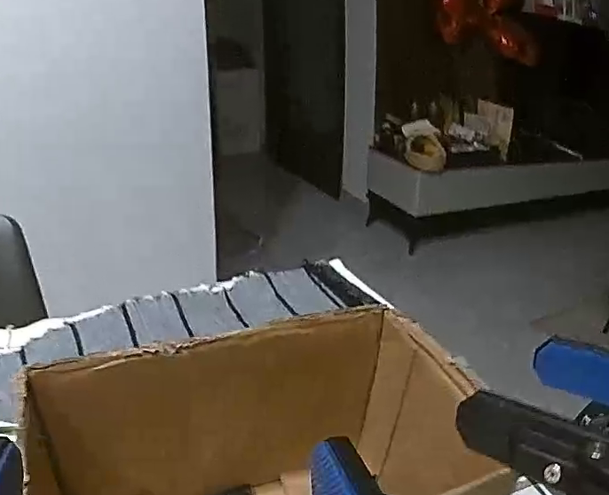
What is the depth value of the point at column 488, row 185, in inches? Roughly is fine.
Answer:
It's about 98 in away.
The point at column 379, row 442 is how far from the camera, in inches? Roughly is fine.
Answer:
Estimated at 15 in.
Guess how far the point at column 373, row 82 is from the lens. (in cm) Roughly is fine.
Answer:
It's about 249 cm away.
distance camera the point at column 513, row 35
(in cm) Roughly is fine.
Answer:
Approximately 235 cm.
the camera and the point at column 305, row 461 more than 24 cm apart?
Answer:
yes
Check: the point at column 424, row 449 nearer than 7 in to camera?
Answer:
no
